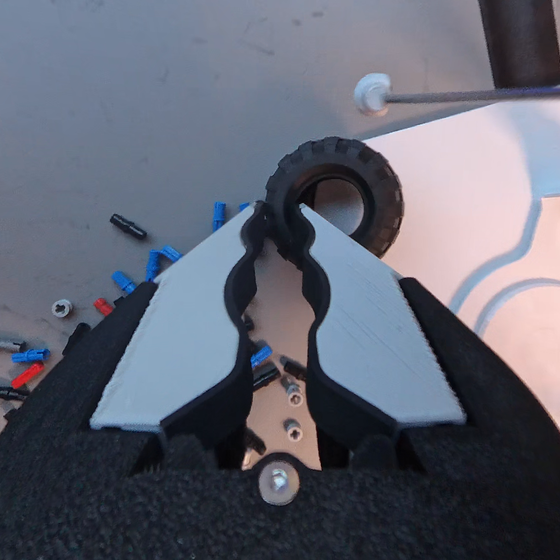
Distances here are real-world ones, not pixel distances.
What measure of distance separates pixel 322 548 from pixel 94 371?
0.051 m

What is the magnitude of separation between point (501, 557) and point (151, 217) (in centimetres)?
16.0

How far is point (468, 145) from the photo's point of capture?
16.2cm

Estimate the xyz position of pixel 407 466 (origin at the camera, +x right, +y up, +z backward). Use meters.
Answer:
(0.021, -0.031, -0.065)

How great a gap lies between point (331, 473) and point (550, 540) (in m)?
0.030

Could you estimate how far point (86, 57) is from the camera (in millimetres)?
154

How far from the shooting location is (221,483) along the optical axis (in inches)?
2.15

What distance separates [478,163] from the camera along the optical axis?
0.164 meters

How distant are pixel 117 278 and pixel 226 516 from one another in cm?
13.9

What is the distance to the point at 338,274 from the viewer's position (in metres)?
0.098

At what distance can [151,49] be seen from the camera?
15.4 cm

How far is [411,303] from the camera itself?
0.090 m

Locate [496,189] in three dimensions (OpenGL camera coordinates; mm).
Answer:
(100, 42, -166)

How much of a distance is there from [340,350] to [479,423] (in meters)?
0.027

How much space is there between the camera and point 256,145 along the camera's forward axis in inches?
6.42

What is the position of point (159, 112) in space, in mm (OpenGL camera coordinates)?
(-54, 76, -159)

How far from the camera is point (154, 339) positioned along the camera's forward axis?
0.080 meters

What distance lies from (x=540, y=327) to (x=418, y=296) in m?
0.119
